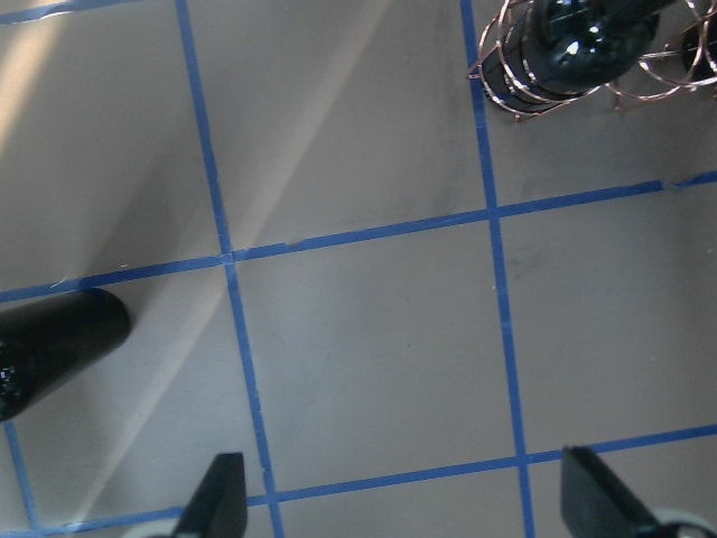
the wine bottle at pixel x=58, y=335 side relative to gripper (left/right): Left
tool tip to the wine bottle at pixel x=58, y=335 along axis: 0.219 meters
